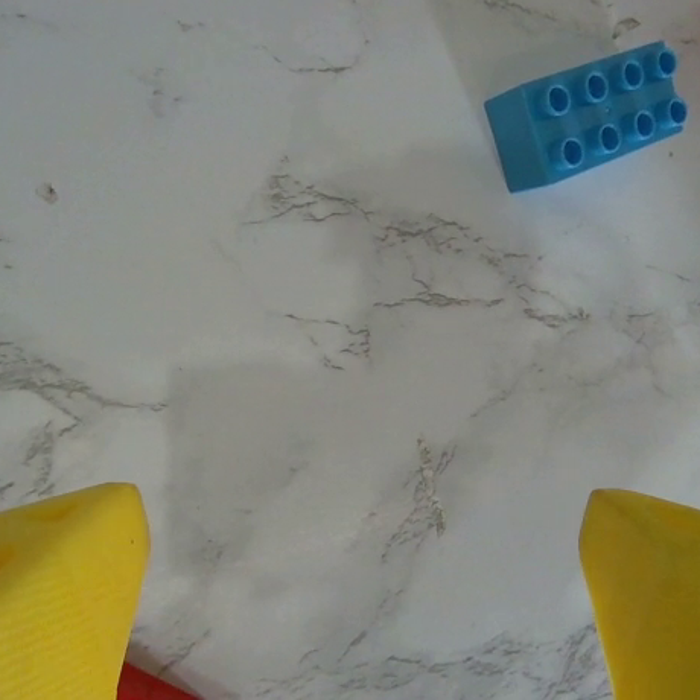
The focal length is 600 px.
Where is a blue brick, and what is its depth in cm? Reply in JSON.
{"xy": [589, 114], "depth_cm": 18.6}
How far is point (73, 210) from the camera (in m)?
0.15
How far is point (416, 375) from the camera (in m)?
0.19
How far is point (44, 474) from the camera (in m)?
0.15
